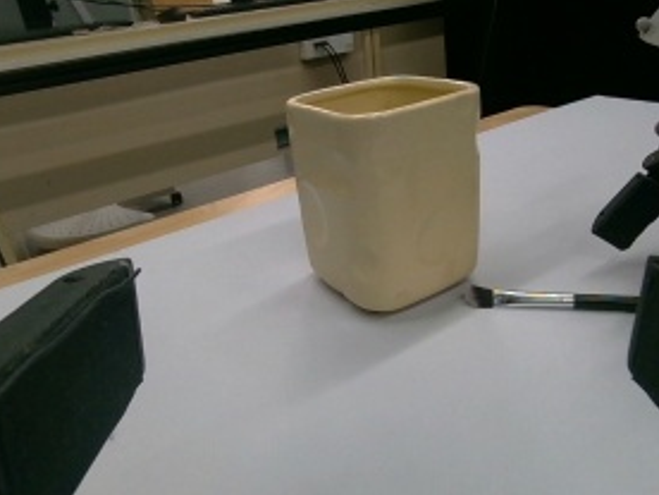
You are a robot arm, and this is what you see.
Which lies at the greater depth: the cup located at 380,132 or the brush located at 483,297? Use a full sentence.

Ranking the cup located at 380,132 and the brush located at 483,297 by depth, the farther comes out as the brush.

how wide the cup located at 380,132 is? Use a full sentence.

The real width of the cup located at 380,132 is roughly 9.6 cm.

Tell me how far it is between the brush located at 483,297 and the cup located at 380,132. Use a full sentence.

Measured in 3D, the distance from the brush located at 483,297 to the cup located at 380,132 is 10.9 cm.

